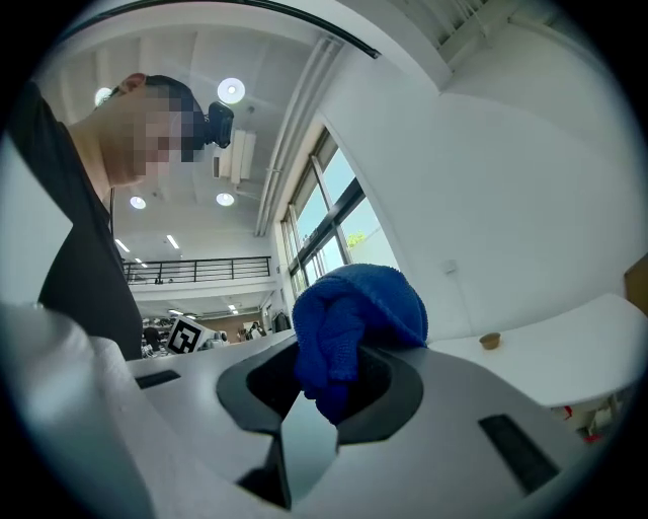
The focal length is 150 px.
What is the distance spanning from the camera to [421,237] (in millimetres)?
1046

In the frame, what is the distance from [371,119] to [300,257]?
2953 millimetres

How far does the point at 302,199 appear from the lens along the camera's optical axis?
3867mm

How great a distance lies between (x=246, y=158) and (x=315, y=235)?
282.3 centimetres

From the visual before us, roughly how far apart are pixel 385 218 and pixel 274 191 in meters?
3.769

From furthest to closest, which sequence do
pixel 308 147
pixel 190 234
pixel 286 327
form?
pixel 190 234
pixel 286 327
pixel 308 147

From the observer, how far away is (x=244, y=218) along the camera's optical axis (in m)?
5.433

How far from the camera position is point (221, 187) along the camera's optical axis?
13.481ft

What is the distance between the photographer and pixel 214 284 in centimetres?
414.7

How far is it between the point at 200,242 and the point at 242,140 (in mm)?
3589

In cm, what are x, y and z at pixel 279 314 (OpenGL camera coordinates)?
(-115.0, -151.4, -374.5)

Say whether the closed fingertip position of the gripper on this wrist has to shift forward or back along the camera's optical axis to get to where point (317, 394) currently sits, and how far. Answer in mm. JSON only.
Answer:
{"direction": "back", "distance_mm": 31}

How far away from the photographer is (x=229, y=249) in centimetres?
479.8

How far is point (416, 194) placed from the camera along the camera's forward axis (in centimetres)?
104.3

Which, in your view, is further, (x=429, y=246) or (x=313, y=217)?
(x=313, y=217)

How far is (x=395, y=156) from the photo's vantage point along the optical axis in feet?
3.789

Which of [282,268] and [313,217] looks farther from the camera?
[282,268]

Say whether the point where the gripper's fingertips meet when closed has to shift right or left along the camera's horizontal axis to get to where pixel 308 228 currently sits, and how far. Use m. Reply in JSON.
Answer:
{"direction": "left", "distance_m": 0.372}

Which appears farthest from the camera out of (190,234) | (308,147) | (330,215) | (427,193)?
(190,234)

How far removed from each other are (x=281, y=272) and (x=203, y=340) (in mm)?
4275

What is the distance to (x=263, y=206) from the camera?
4.461m

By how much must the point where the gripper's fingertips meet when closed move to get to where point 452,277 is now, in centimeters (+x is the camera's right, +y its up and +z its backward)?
(87.7, -8.8, -75.1)

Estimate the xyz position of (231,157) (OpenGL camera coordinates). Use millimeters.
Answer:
(-2367, 2523, -3142)

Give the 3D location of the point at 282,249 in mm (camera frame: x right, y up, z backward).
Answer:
(-1272, 206, -4612)

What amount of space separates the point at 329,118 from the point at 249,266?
15.634 ft

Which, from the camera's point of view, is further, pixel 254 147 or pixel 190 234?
pixel 190 234

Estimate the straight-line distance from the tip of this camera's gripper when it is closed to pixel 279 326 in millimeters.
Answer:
3982
